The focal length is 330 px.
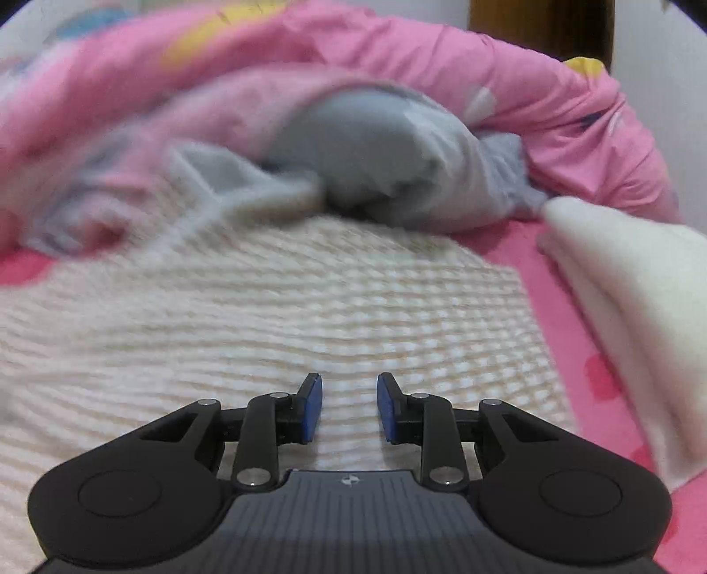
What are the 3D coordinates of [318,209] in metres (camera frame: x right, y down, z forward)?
(-0.027, -0.074, 0.261)

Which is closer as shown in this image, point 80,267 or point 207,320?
point 207,320

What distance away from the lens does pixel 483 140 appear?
0.335m

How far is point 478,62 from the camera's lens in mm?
286

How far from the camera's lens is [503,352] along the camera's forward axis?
170 millimetres

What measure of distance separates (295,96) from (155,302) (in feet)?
0.575

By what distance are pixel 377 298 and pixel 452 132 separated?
126mm

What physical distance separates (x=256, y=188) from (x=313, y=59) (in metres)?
0.166

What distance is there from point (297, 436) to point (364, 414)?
5.4cm

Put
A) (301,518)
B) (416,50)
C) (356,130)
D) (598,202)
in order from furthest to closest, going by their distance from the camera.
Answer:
(598,202) → (416,50) → (356,130) → (301,518)

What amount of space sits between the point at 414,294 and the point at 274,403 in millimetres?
133

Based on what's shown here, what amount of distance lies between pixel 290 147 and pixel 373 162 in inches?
2.64

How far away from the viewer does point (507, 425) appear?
0.245ft

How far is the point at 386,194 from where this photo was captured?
24.7cm

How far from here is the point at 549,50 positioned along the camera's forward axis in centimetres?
145.7

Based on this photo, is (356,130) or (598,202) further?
(598,202)

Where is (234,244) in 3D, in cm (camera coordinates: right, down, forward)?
(-8.5, -4.2, 22.7)

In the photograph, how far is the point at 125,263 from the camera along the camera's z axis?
20.2cm

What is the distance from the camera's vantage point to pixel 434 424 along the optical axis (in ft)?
0.261

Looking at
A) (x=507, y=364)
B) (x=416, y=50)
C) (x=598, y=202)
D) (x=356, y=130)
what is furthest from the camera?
(x=598, y=202)

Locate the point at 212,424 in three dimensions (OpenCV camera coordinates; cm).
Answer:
(-3.7, 3.3, 7.8)

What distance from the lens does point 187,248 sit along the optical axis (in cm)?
21.9

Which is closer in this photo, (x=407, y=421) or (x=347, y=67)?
(x=407, y=421)
